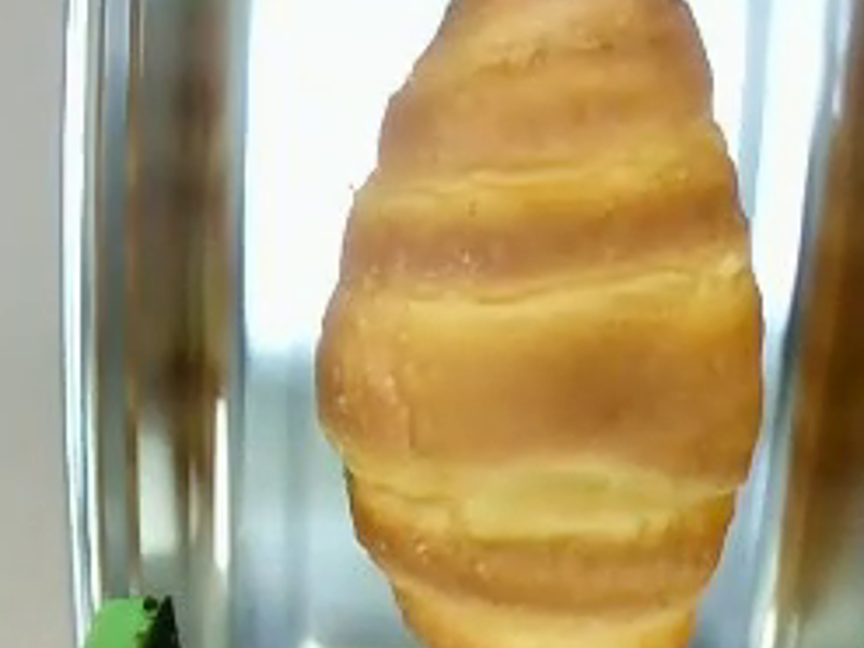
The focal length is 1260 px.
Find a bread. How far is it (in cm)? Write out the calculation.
Location: (540, 348)
Edge pixels: (346, 250), (760, 388)
Size in pixels = √((760 - 346)² + (388 - 250)²) = 436 px
True size ≈ 6.4 cm
Distance from the camera = focal length × true size / size in pixels = 1260 × 6.4 / 436 = 18.5 cm
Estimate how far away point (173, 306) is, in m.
0.200
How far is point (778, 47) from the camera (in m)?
0.208
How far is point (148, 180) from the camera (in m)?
0.184
